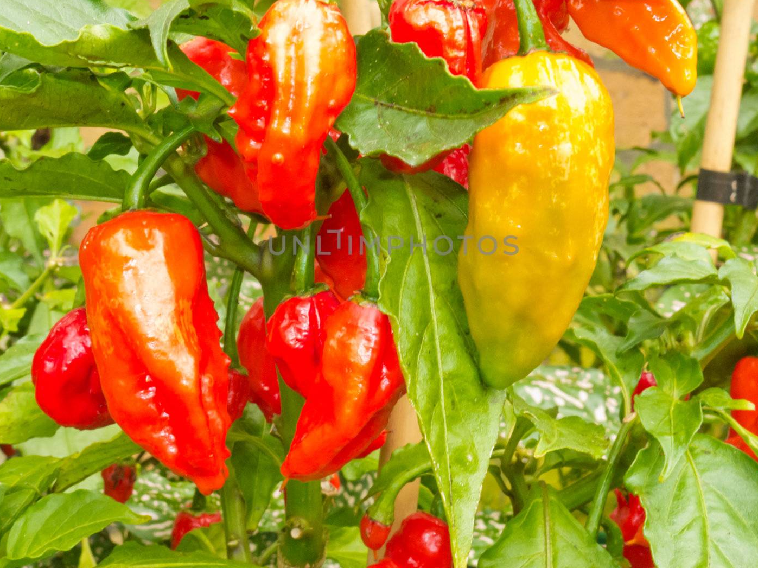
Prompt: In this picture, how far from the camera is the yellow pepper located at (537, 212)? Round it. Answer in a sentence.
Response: The yellow pepper located at (537, 212) lies at roughly 28cm from the camera.

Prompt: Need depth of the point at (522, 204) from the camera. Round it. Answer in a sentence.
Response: Measured from the camera, the point at (522, 204) is 28cm away.

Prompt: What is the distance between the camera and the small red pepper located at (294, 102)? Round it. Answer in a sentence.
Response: The range from the camera to the small red pepper located at (294, 102) is 27cm.

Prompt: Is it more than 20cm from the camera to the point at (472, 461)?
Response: yes

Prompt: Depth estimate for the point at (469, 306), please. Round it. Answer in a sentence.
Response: The distance from the camera to the point at (469, 306) comes out to 29cm.

